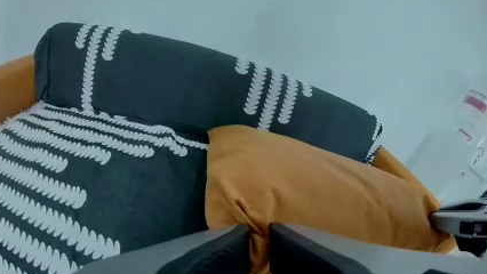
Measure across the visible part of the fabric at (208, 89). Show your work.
True size ≈ 30.2 cm
Opposite edges: (199, 136), (217, 51)
Size in pixels = √((217 - 199)² + (136 - 51)²) = 87 px
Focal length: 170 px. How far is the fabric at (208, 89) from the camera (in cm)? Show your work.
Distance = focal length × true size / size in pixels = 170 × 30.2 / 87 = 59.0 cm
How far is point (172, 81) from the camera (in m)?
0.525
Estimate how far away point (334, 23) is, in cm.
55.7
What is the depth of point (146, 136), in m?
0.473
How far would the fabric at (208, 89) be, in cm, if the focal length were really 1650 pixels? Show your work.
Distance = focal length × true size / size in pixels = 1650 × 30.2 / 87 = 572.8 cm
